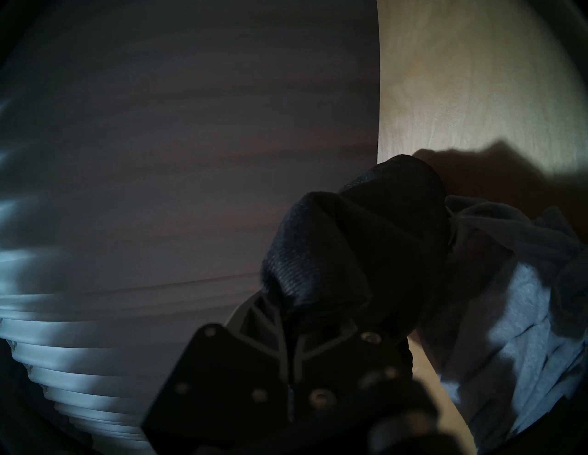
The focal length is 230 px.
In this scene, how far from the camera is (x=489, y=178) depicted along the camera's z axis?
157mm

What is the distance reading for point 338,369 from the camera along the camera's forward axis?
6.2cm

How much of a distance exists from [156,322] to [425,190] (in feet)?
3.704

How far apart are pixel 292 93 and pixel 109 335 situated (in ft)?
4.266

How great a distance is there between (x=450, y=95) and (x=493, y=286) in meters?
0.166

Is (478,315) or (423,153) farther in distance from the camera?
(423,153)

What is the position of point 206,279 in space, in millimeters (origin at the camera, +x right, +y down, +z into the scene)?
(-344, 219, 899)

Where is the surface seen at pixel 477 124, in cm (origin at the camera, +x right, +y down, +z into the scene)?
(15.3, -8.3, 15.7)

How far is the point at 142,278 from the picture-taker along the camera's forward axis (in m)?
0.841

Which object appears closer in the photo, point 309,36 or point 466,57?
point 466,57

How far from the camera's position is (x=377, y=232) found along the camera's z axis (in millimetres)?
127

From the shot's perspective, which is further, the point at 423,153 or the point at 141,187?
the point at 141,187

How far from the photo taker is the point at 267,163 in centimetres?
78.2

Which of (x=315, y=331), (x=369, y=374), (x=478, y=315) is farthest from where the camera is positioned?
(x=478, y=315)

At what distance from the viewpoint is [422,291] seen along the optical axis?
0.129 metres

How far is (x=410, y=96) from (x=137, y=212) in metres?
0.861

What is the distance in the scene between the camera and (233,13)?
56.8cm

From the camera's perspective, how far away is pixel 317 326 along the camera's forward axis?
0.085 m

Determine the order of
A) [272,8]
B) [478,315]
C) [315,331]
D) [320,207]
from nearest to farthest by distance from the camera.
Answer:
1. [315,331]
2. [320,207]
3. [478,315]
4. [272,8]

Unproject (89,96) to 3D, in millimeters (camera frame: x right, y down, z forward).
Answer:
(-639, -413, 562)

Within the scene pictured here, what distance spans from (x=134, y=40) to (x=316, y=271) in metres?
0.877

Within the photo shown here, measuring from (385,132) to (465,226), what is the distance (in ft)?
0.591

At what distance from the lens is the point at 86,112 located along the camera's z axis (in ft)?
1.903
